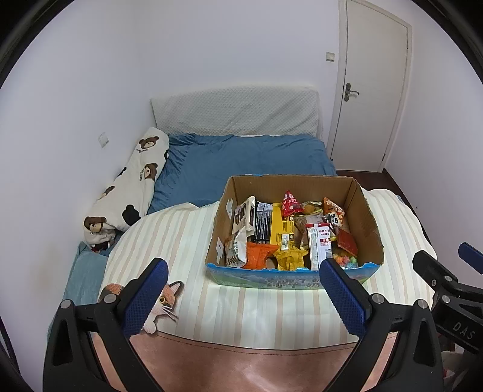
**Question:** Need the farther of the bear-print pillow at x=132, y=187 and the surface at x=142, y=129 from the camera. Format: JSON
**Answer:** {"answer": "surface at x=142, y=129"}

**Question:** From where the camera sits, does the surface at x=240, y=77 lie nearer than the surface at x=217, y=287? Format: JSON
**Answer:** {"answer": false}

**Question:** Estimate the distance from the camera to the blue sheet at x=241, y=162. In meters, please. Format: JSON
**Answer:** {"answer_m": 1.23}

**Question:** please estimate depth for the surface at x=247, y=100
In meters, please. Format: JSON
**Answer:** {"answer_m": 1.35}

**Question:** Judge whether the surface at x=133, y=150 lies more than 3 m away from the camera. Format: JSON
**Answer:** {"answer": false}

